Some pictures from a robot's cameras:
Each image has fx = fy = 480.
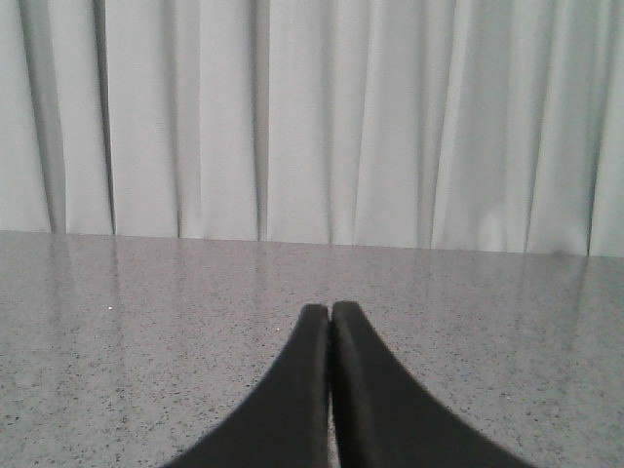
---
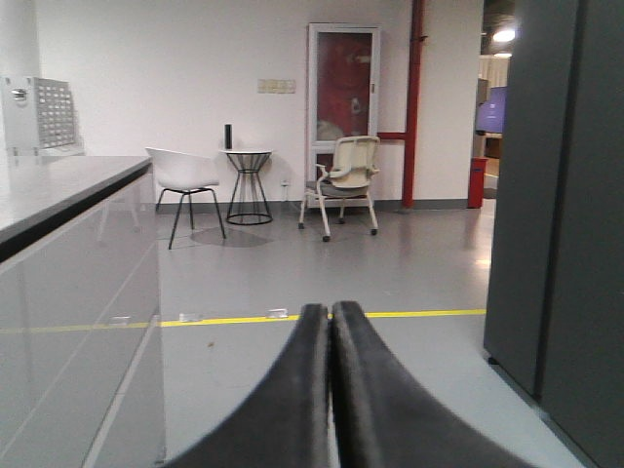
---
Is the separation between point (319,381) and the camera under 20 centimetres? yes
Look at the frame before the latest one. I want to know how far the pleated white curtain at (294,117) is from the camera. approximately 73.0 centimetres
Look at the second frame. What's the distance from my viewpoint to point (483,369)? approximately 204.2 centimetres
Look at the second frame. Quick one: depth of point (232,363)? approximately 207.0 centimetres
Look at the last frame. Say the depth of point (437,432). approximately 6.7 centimetres
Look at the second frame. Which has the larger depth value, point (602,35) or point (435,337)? point (435,337)
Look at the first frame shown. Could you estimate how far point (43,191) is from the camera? approximately 80.1 centimetres
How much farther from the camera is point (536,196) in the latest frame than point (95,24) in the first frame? 92.7 centimetres
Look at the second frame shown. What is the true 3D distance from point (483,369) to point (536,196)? approximately 79.9 centimetres
